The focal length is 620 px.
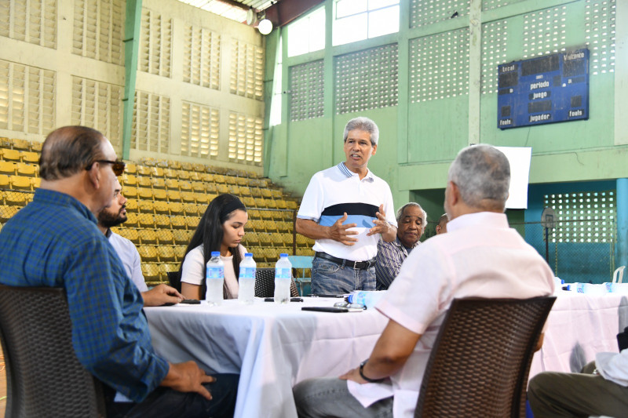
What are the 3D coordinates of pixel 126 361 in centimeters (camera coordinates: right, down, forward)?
(-46, 38, 152)

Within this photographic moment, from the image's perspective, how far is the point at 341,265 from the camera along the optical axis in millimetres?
3229

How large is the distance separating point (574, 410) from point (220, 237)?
1.71 m

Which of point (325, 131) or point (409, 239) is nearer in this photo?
point (409, 239)

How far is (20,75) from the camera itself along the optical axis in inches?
402

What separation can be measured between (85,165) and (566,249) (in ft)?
32.4

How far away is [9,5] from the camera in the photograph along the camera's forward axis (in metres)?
10.1

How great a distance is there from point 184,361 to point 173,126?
10665 mm

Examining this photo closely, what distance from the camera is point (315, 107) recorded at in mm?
13172

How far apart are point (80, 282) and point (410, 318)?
81 centimetres

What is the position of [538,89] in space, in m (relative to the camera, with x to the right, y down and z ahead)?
(3.61, -1.92, 9.98)

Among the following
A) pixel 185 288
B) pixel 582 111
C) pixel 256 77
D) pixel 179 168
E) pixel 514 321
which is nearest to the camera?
pixel 514 321

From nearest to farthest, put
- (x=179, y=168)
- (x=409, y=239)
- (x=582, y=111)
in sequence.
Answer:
(x=409, y=239), (x=582, y=111), (x=179, y=168)

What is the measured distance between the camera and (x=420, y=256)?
1561mm

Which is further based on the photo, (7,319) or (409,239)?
(409,239)

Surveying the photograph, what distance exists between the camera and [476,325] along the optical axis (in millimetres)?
1494

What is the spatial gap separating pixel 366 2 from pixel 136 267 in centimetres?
1064

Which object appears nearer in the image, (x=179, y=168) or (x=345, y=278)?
(x=345, y=278)

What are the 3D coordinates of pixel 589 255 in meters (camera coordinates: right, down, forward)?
(4.43, 0.75, 9.98)

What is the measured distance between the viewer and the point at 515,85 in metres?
10.3

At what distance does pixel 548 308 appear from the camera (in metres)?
1.63

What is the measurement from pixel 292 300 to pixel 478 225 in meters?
1.11

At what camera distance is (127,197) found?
9.84 meters
